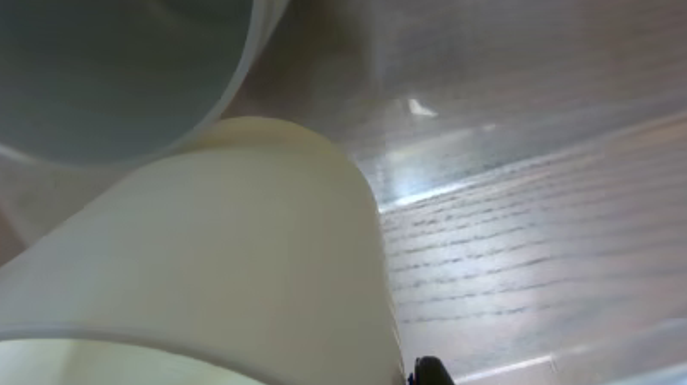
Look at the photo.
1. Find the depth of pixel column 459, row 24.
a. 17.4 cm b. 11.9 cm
a
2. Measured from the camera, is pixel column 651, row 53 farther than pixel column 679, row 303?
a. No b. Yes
a
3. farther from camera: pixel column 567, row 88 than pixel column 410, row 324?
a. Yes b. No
b
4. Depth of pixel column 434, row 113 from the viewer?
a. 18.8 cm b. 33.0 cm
a
